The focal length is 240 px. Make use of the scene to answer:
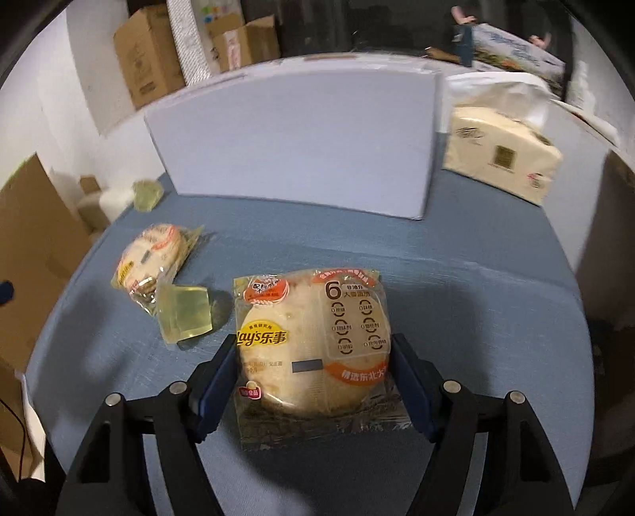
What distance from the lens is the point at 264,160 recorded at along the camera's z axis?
190 mm

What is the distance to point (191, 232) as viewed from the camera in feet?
0.670

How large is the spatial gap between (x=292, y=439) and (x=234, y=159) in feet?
0.721

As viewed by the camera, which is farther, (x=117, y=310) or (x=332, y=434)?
(x=117, y=310)

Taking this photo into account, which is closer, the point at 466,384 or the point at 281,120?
the point at 466,384

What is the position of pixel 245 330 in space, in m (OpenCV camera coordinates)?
(-0.032, 0.026, 0.110)

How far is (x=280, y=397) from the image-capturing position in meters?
0.093

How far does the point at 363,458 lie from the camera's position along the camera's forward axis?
0.093 meters

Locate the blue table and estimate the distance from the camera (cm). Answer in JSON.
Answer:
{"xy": [476, 298], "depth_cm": 13.7}

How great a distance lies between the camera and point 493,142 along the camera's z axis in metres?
0.172

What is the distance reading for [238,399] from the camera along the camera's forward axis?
0.099 m

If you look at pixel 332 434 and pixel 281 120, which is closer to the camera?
pixel 332 434

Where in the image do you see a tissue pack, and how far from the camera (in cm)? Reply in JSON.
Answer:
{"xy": [500, 155], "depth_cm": 17.6}

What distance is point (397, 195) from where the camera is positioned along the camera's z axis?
174 millimetres

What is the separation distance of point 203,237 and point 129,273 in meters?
0.078

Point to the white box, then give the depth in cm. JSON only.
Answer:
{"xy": [294, 143], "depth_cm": 16.8}

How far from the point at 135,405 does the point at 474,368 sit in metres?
0.166

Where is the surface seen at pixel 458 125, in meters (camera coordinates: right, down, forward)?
(0.150, -0.154, 0.184)

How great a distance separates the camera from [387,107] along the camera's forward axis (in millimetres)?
122

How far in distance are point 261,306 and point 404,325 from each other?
0.082 metres
